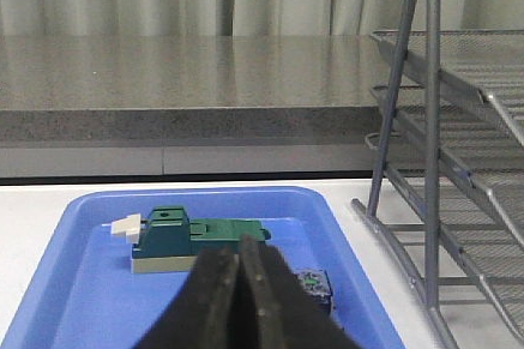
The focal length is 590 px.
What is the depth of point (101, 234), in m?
0.59
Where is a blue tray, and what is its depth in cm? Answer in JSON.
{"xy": [85, 310], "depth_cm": 47.2}
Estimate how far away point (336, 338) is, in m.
0.08
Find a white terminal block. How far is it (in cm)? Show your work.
Position in the image: (128, 226)
Endpoints: (110, 228), (140, 228)
Apparent span = 140 − 110 = 30 px
Actual span ≈ 2.8 cm
Depth = focal length × actual span ÷ apparent span = 590 × 2.8 ÷ 30 = 55.1 cm
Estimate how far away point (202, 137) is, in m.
0.72
